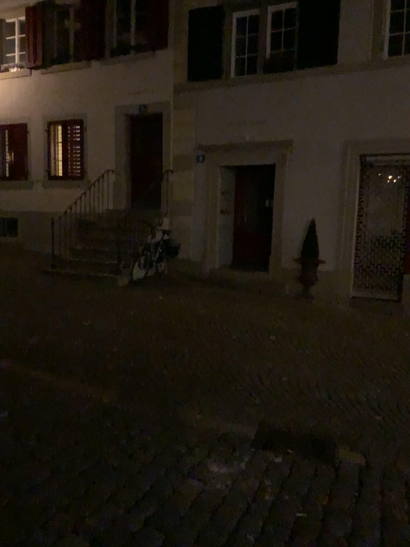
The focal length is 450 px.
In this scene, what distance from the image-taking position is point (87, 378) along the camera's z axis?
13.0 feet

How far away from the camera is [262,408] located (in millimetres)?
3701

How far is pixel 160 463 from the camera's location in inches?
106

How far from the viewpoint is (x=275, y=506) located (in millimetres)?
2389

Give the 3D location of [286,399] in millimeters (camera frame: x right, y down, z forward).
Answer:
(709, 1141, 3928)

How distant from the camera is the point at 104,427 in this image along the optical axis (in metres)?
3.07

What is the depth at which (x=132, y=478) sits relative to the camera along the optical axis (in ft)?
8.16

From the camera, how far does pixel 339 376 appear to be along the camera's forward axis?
4598 millimetres

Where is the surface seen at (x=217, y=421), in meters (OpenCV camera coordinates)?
(0.10, 1.14, 3.37)

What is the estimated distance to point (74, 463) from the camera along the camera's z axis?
101 inches

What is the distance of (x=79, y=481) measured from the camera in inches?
94.8

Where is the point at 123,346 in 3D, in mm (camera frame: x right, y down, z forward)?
(-876, 857, 4957)

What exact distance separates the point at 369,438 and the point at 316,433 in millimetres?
403

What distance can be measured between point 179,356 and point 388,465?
2.35 m

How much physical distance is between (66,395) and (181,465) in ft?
4.23
